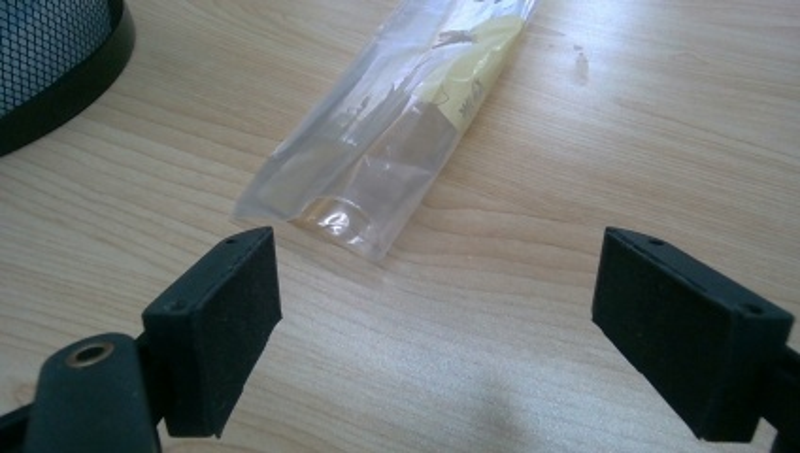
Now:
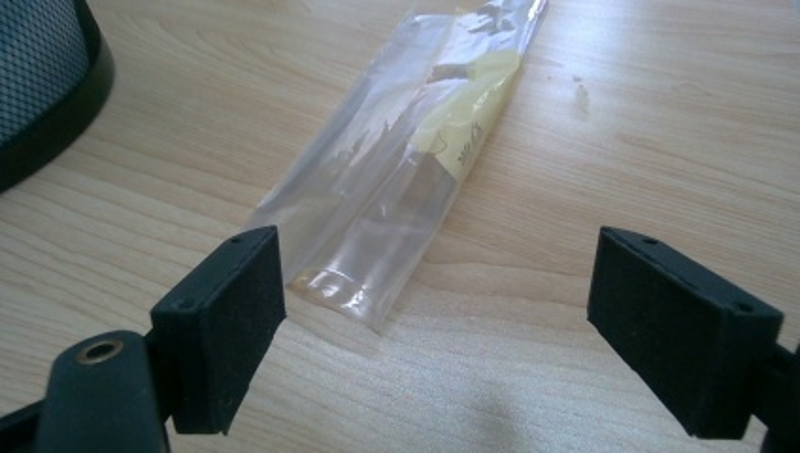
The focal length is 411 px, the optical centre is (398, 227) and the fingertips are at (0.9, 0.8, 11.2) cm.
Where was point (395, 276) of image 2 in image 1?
[397, 218]
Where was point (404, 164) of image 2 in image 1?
[408, 111]
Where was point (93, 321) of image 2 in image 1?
[120, 252]
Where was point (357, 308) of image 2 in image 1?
[362, 245]
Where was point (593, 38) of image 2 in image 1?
[595, 10]
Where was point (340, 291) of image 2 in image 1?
[346, 230]
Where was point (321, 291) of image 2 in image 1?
[329, 230]
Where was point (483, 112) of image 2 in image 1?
[484, 71]
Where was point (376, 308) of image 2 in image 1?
[379, 246]
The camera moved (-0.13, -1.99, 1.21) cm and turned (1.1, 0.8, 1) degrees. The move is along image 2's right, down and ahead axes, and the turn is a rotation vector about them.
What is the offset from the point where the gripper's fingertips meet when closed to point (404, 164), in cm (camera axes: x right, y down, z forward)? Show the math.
In image 1: (408, 111)
Lens distortion: small
With the camera's turn undone = (408, 111) rotated by (-1.1, -0.8, -1) degrees = (400, 119)
Parallax in y = 119 - 164 = -45 px
Pixels from centre = 119 - 227 = -108 px
Depth = (focal length * move down - pixels from centre * move ahead) / parallax = (411 * (-1.99) - (-108) * 1.21) / (-45) = (-817.89 - (-130.68)) / (-45) = -687.21 / (-45) = 15.3 cm
Right of the camera = (x - centre x) * depth / focal length = (404 - 398) * 15.3 / 411 = 0.2 cm
Down from the camera = (y - centre y) * depth / focal length = (164 - 227) * 15.3 / 411 = -2.3 cm
Offset = (right, down, depth) - fingertips = (0.2, -2.3, 15.3) - (0.9, 0.8, 11.2) = (-0.7, -3.1, 4.1) cm
Between the fingers? no
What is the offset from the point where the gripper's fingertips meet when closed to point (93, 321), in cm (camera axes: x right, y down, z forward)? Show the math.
In image 1: (120, 252)
Lens distortion: small
With the camera's turn undone = (120, 252) rotated by (-1.1, -0.8, -1) degrees = (112, 265)
Parallax in y = 265 - 321 = -56 px
Pixels from centre = 265 - 227 = 38 px
Depth = (focal length * move down - pixels from centre * move ahead) / parallax = (411 * (-1.99) - 38 * 1.21) / (-56) = (-817.89 - 45.98) / (-56) = -863.87 / (-56) = 15.4 cm
Right of the camera ~ -11.6 cm
Down from the camera ~ 3.6 cm
Offset = (right, down, depth) - fingertips = (-11.6, 3.6, 15.4) - (0.9, 0.8, 11.2) = (-12.5, 2.8, 4.2) cm
Between the fingers? no
